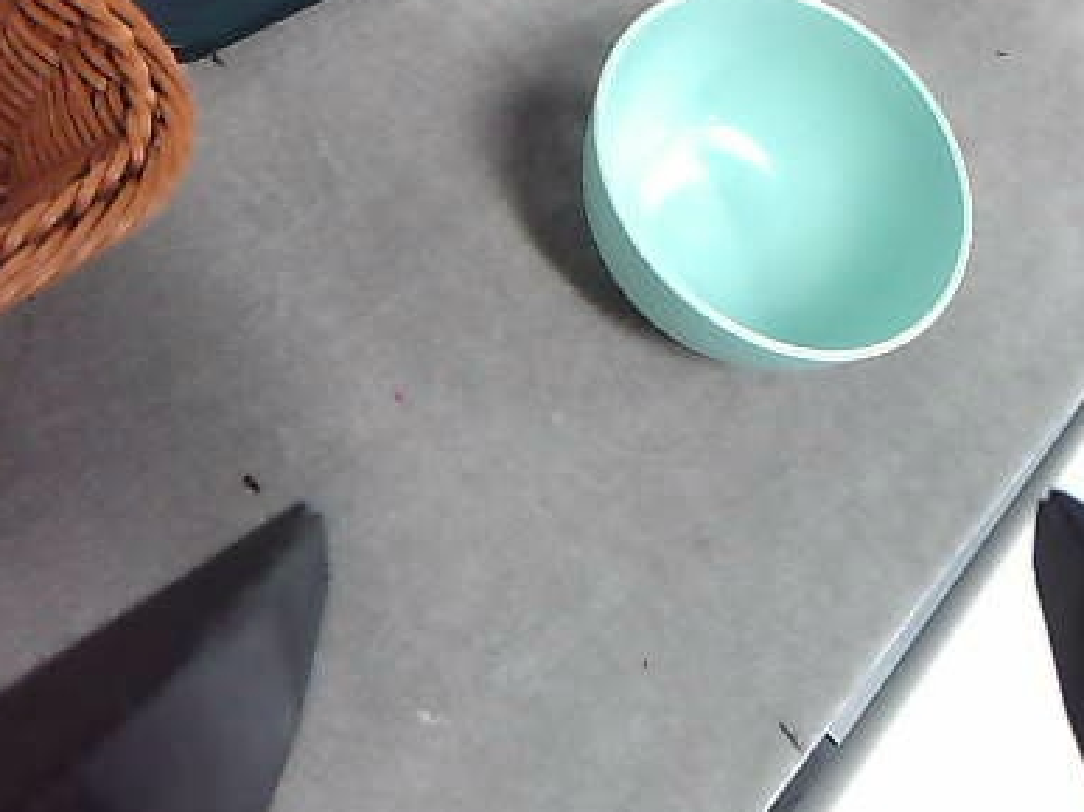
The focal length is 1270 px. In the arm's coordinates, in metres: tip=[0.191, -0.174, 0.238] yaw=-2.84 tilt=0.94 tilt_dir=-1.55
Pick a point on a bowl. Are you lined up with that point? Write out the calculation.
Bowl: pixel (771, 163)
Spot straight below the gripper: (366, 801)
Gap right in the picture ≈ 0.106 m
Gap up in the picture ≈ 0.194 m
Picture right, in the arm's axes = (cos(yaw), sin(yaw)) = (cos(-2.84), sin(-2.84)) = (-0.955, -0.297)
Picture up, in the arm's axes = (-sin(yaw), cos(yaw)) = (0.297, -0.955)
Move = gap right * picture right + gap up * picture up = 0.106 * (-0.955, -0.297) + 0.194 * (0.297, -0.955) = (-0.044, -0.217) m
New position = tip + move = (0.191, -0.174) + (-0.044, -0.217) = (0.147, -0.391) m
Distance to move = sqrt((-0.044)^2 + (-0.217)^2) = 0.221 m
Lined up (within 0.02 m)? 0.221 >= 0.02, so no
